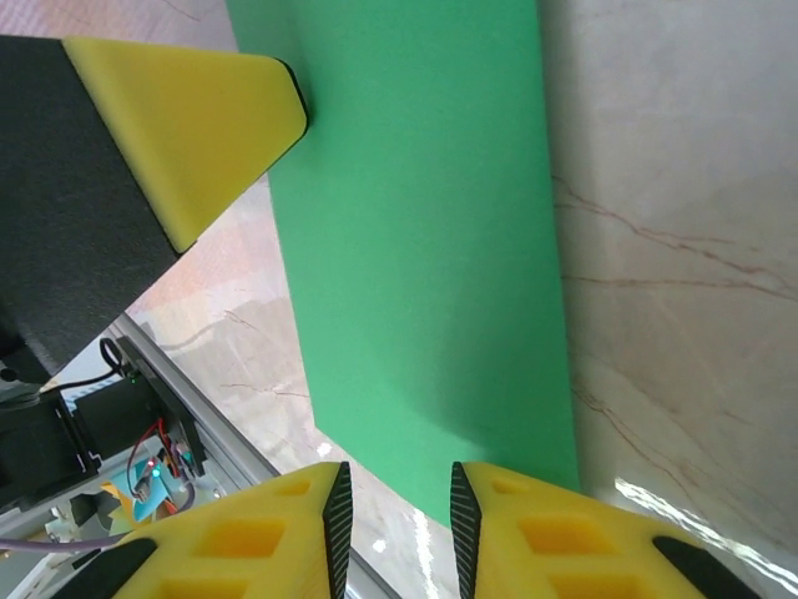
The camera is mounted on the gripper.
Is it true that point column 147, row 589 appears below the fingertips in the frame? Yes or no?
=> Yes.
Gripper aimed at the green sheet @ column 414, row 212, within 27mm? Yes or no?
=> no
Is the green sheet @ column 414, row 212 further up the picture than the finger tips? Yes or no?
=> Yes.
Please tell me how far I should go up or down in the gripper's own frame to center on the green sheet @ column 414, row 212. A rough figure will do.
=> You'd move 4cm up.
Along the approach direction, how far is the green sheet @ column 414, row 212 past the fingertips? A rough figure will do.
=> Estimated 3cm.
